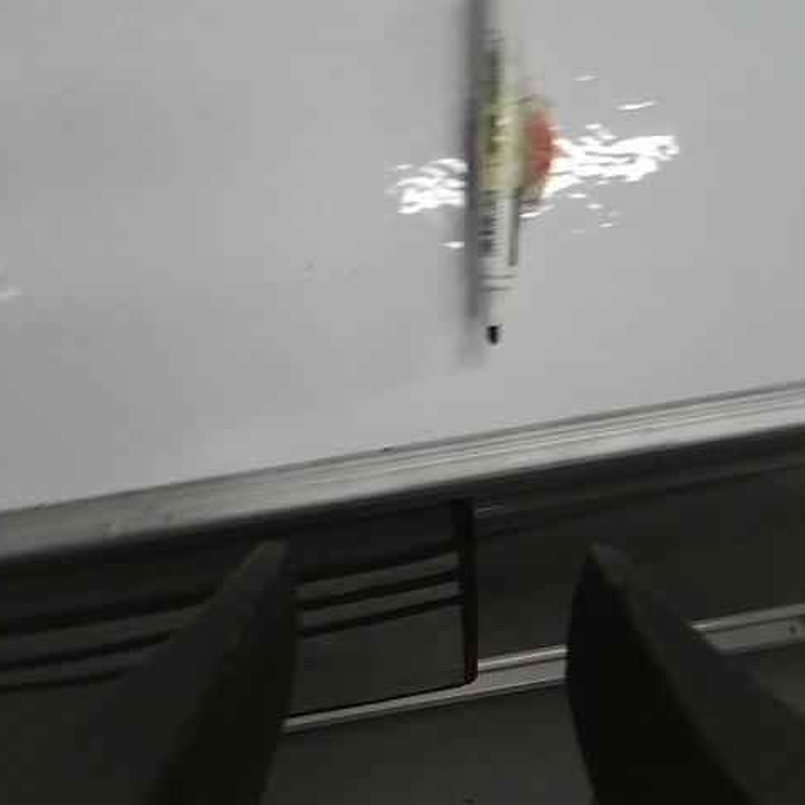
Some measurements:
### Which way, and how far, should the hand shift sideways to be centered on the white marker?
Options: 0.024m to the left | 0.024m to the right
0.024m to the right

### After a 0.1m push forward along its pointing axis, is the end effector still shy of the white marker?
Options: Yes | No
Yes

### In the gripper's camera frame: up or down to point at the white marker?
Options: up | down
up

